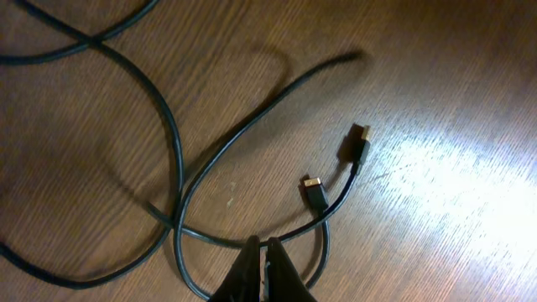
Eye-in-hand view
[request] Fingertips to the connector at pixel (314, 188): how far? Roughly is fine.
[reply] roughly 14 cm
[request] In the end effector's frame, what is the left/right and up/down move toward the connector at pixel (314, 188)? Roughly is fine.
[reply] right by 4 cm, down by 5 cm
